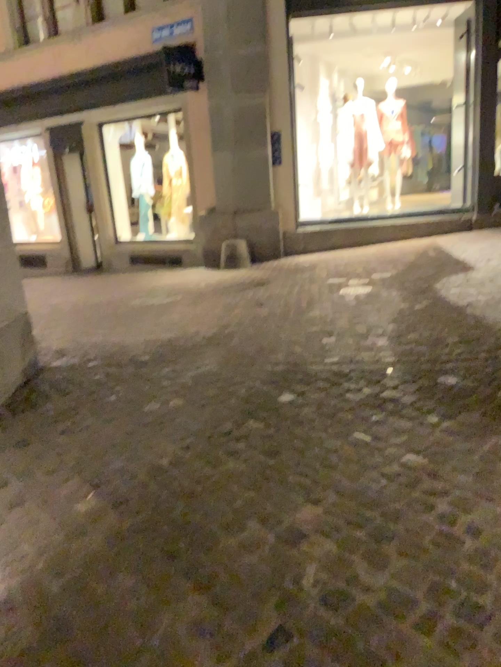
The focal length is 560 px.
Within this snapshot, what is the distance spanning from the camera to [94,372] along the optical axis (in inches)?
146

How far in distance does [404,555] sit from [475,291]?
2.93m

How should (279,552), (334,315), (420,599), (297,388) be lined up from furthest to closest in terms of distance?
(334,315) → (297,388) → (279,552) → (420,599)

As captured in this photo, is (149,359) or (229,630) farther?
(149,359)

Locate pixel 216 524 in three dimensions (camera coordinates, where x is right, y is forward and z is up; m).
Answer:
(-0.12, 2.00, -0.71)

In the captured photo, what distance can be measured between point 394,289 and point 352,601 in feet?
11.0

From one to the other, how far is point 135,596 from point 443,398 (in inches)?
65.8

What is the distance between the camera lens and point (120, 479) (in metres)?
2.37

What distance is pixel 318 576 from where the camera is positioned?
5.55 ft

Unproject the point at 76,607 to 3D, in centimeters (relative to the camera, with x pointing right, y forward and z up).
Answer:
(-54, 175, -88)

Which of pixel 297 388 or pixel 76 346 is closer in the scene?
pixel 297 388

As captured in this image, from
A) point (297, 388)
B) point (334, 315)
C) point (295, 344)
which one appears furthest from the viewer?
point (334, 315)

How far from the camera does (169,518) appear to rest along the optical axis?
81.5 inches

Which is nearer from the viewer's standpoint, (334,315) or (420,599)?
(420,599)

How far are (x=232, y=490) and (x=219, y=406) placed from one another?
77 cm

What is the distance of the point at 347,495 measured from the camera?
2.05 metres

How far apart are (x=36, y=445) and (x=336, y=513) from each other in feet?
5.33

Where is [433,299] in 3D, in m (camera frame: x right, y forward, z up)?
(1.38, 4.20, 0.20)

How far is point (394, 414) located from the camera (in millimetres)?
2600

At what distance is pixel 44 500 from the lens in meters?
2.33

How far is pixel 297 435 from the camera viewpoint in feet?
8.25

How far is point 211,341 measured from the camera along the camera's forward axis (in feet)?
13.4

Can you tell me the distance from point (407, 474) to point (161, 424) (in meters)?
1.25
